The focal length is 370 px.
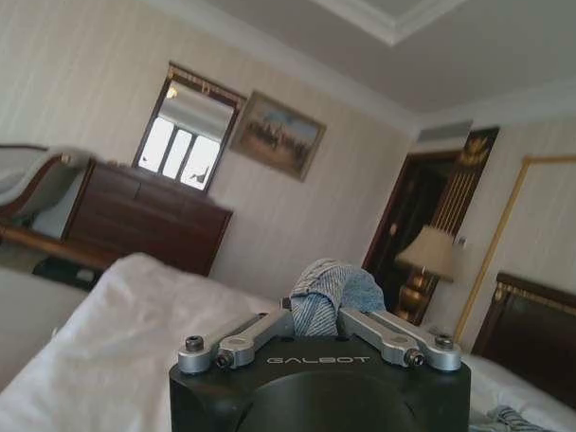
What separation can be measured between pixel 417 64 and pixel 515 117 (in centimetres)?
81.9

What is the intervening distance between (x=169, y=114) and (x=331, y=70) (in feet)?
5.100

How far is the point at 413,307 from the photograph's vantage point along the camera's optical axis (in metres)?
2.615

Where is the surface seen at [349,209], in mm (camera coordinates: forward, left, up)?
(3831, -625, 63)

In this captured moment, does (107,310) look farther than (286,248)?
No

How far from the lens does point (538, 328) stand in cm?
195.3

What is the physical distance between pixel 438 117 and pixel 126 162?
290.4cm

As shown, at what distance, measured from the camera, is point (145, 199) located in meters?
2.862

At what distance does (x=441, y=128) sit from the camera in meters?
3.511

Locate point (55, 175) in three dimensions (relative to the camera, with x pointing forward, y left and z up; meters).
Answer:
(2.586, 1.626, 0.282)

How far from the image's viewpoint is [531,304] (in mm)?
2037

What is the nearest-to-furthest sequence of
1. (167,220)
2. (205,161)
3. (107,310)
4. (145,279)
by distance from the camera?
(107,310) < (145,279) < (167,220) < (205,161)

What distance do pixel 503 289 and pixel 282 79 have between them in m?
2.542

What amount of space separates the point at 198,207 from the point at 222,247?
0.666 m

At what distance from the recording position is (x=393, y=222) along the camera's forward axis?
380.3cm

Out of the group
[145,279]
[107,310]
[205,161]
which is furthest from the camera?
[205,161]

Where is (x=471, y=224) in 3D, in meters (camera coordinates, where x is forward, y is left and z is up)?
(2.725, -1.342, -0.059)

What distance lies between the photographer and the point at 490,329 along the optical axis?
2.183 meters

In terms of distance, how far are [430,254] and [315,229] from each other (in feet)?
4.620

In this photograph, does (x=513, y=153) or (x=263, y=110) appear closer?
(x=513, y=153)

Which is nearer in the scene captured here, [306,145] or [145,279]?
[145,279]

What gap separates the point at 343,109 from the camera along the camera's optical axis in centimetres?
370.4

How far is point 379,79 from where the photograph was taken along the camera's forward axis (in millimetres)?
3366
